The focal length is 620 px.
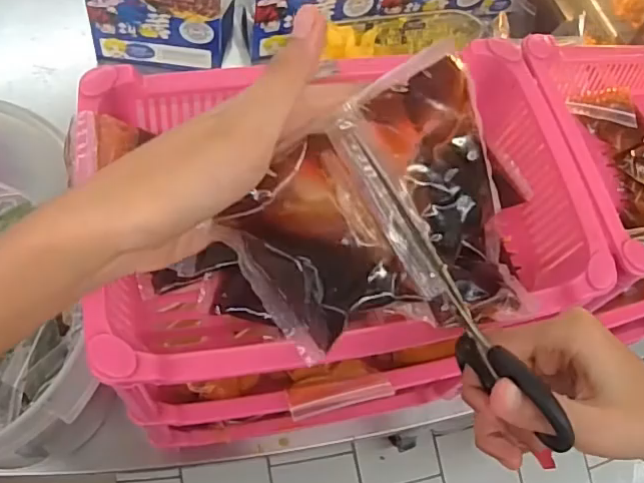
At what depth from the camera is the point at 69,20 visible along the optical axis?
0.808m

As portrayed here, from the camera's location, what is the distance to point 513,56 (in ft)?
1.304

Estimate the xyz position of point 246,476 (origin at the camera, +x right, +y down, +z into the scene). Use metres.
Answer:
(-0.161, 0.546, 1.344)

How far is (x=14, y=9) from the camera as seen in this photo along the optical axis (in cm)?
80.3

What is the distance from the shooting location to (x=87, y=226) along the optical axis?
207 millimetres

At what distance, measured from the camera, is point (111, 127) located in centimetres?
33.1

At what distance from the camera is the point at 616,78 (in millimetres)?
479

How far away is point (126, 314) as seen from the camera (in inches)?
13.27

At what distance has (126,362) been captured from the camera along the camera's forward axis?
276 millimetres

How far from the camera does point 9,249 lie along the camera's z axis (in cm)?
20.6
